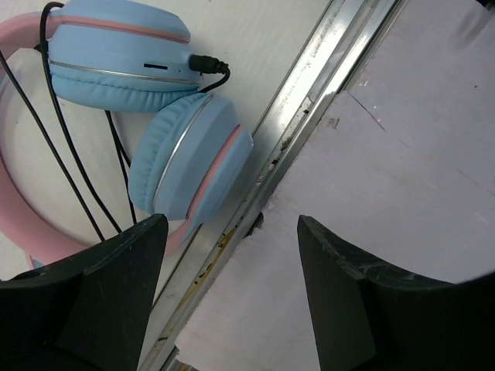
- In a horizontally flipped copy of this photo, is the blue ear cup at pixel (100, 69) to the right or left of the pink headband at pixel (21, 224)?
= left
- In the picture, is moving to the pink headband at pixel (21, 224) from the centre a move away from or towards the right edge?
= away from
- If you moved straight from the lens to each object at the same pace, which trip, to the headphones at pixel (121, 53) or the pink headband at pixel (21, 224), would be slower?
= the pink headband
- If someone denied that the blue ear cup at pixel (100, 69) is nearer the camera than the pink headband at pixel (21, 224), would they be wrong or right?
= wrong
